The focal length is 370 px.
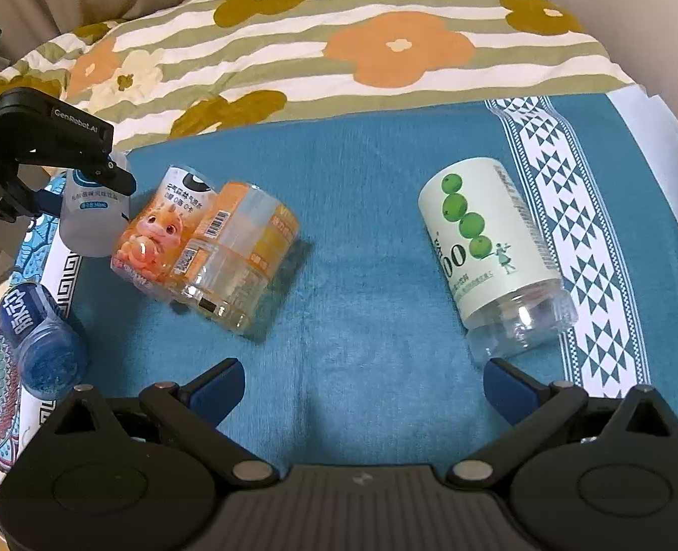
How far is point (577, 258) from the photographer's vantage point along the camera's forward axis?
0.752 feet

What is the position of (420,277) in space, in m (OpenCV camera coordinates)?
(0.053, 0.001, 0.243)

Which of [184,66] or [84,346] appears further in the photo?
[184,66]

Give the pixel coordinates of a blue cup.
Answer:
(38,336)

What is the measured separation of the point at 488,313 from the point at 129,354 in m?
0.252

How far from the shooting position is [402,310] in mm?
235

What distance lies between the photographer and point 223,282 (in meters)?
0.203

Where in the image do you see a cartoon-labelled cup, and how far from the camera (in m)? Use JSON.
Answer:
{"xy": [154, 235], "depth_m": 0.222}

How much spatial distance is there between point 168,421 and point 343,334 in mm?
168

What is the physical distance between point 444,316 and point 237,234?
0.136 metres

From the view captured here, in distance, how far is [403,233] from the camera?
258 millimetres

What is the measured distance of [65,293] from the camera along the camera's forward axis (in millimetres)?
287

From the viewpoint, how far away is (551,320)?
0.604 feet

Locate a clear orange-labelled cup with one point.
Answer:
(239, 261)

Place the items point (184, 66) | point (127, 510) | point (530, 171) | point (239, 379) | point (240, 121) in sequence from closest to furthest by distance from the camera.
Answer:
point (127, 510), point (239, 379), point (530, 171), point (240, 121), point (184, 66)

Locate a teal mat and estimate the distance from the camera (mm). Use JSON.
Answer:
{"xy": [381, 176], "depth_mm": 282}

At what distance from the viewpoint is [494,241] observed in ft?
0.588

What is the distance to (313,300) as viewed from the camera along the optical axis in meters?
0.248

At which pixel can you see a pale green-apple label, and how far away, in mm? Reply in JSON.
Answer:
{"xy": [491, 245], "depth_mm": 179}

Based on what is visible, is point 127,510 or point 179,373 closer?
point 127,510

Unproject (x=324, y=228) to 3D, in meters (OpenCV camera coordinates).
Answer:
(-0.010, -0.034, 0.269)

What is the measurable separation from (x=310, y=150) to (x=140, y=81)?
0.770 metres
